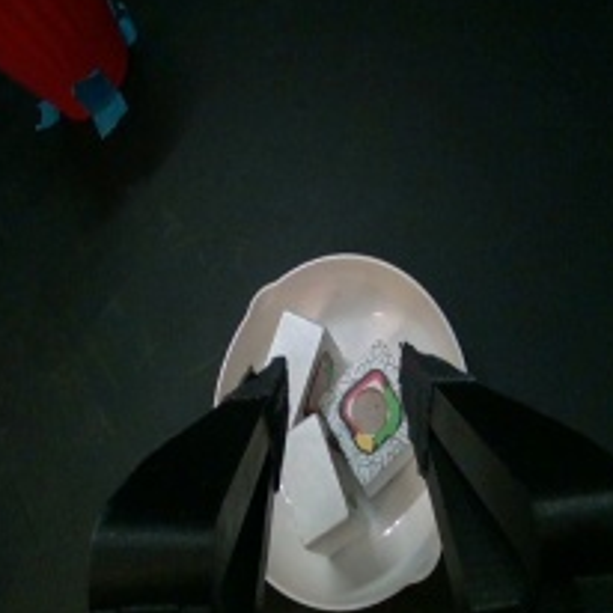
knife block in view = No
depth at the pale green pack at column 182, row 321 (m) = Pale green pack not found
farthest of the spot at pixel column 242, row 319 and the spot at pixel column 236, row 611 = spot at pixel column 242, row 319
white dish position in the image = column 352, row 584
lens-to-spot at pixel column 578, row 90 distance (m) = 0.245
